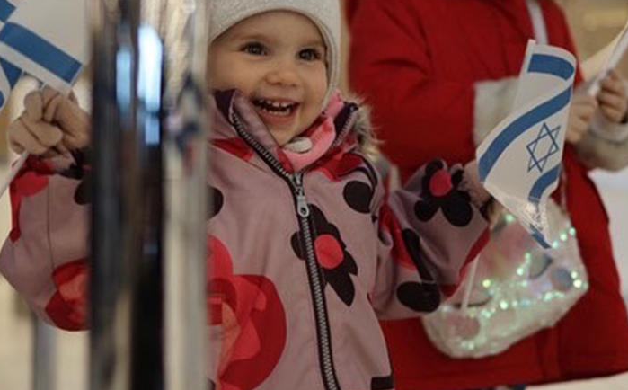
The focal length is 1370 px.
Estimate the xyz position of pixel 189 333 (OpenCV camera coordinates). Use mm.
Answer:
(-59, 66, 651)

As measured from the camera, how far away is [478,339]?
178cm

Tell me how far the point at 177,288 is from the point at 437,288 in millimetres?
808

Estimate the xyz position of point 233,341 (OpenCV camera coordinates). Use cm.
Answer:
(-7, 14, 127)

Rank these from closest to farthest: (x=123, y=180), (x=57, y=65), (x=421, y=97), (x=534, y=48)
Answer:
(x=123, y=180), (x=57, y=65), (x=534, y=48), (x=421, y=97)

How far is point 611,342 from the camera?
1871 millimetres

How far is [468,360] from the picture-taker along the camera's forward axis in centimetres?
183

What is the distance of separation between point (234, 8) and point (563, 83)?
0.33 meters

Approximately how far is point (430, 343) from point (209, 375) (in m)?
0.61

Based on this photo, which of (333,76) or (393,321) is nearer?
(333,76)

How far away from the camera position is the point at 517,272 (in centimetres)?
179

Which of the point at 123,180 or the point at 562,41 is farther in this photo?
the point at 562,41

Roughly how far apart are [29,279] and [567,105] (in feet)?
1.67

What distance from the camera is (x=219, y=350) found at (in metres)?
1.28

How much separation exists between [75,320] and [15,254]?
0.09 meters

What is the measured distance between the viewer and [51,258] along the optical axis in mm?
1183

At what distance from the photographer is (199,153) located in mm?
643

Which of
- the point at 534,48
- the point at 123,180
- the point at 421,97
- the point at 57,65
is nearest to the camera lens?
the point at 123,180

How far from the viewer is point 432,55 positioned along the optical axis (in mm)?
1879

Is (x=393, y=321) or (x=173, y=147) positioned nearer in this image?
(x=173, y=147)

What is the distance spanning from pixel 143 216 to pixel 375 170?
81cm

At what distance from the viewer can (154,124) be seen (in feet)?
2.08

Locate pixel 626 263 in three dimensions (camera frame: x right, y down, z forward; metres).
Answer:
(1.32, 0.29, 5.89)
